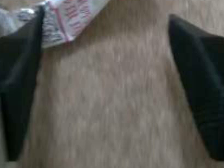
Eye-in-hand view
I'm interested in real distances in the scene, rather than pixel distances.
distance between point (187, 17) and point (137, 141): 0.07 m
depth of point (187, 17): 0.17 m
point-to-point distance point (218, 153)–point (59, 44): 0.09 m
point (218, 153) camera range: 0.09 m
